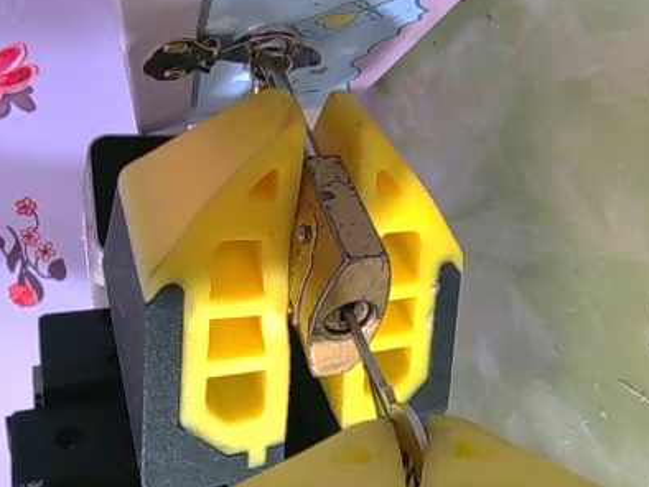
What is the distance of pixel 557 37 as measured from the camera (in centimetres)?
12.4

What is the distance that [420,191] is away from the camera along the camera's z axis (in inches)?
4.70

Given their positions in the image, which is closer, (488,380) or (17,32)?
(488,380)

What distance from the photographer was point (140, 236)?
113 millimetres

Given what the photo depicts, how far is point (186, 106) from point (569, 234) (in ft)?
0.341

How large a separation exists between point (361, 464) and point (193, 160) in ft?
0.203

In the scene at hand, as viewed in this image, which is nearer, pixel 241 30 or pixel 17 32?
pixel 241 30

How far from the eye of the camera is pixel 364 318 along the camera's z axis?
108 mm

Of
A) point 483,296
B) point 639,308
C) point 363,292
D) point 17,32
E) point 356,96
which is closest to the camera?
point 363,292

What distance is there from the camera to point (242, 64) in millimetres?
148

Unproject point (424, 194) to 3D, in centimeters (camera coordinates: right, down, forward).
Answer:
(1.9, -0.9, 12.0)

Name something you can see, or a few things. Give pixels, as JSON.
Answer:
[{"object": "key", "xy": [389, 394]}]

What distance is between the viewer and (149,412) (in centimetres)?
11.2

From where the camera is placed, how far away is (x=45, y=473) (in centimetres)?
13.9

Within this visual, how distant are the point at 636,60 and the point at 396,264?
5.8 cm

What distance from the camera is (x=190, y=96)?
6.55 inches

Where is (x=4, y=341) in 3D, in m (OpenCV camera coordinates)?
(-0.335, 0.102, 0.724)
